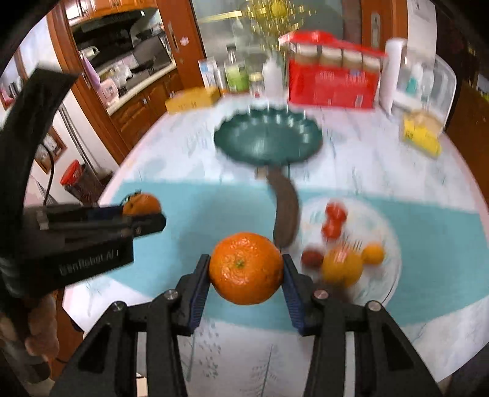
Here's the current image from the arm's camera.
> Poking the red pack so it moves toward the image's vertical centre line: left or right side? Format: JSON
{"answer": "right"}
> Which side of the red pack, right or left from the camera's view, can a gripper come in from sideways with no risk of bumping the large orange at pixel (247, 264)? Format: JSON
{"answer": "right"}
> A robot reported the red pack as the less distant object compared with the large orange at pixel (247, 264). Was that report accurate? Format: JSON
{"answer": "no"}
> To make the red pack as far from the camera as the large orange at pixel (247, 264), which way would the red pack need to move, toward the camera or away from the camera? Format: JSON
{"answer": "toward the camera"}
